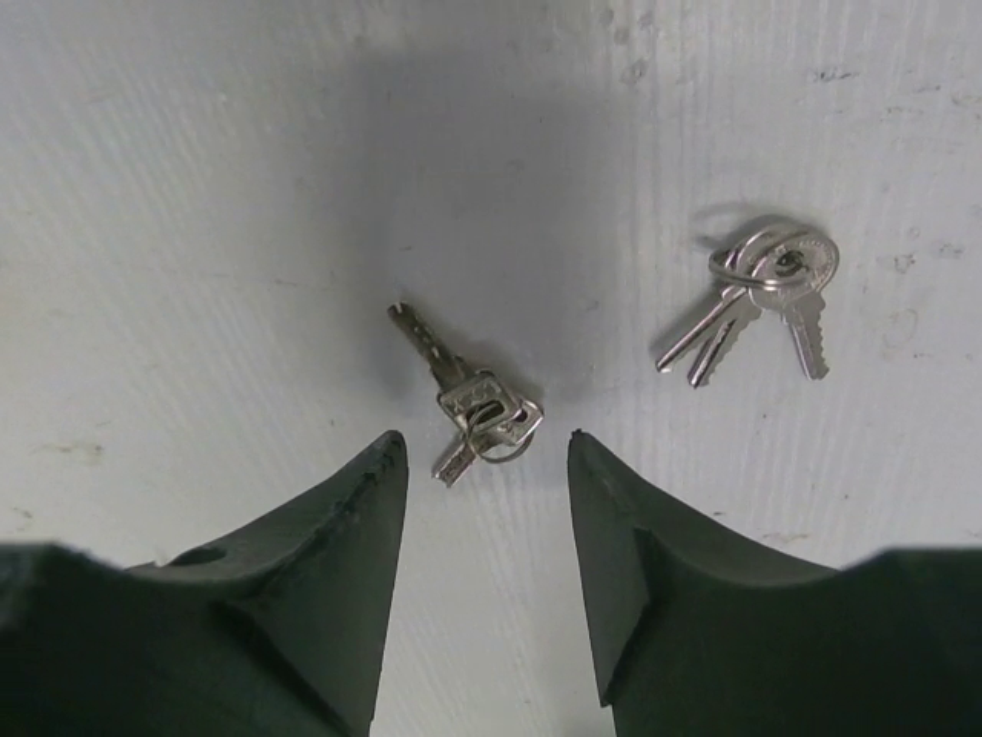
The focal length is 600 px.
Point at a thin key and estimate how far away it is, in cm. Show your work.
Location: (448, 367)
Edges: (394, 306), (460, 383)
Apparent span = sqrt((460 - 394)^2 + (383 - 306)^2) = 101 px
Actual span: about 2.5 cm
Distance = focal length * actual span / apparent span = 600 * 2.5 / 101 = 14.9 cm
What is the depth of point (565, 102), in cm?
11.5
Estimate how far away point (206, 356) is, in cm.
15.0
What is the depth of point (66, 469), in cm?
17.3
